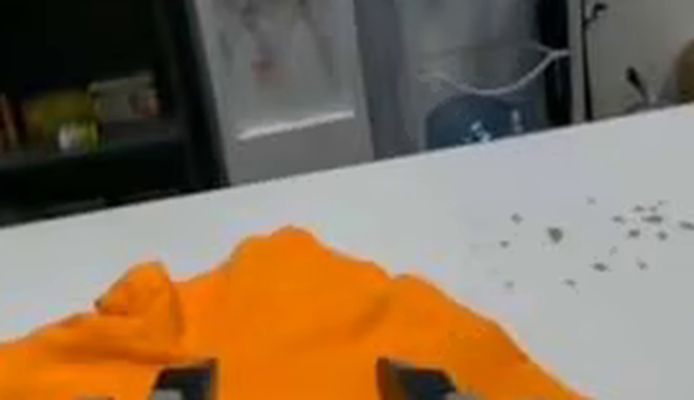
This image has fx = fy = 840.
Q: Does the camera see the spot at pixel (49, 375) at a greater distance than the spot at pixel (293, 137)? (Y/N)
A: N
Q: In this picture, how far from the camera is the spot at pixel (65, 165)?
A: About 67 inches
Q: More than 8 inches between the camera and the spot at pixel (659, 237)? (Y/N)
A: Y
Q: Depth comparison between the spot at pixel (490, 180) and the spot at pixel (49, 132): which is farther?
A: The spot at pixel (49, 132)
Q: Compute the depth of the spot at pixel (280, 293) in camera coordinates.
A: About 18 inches
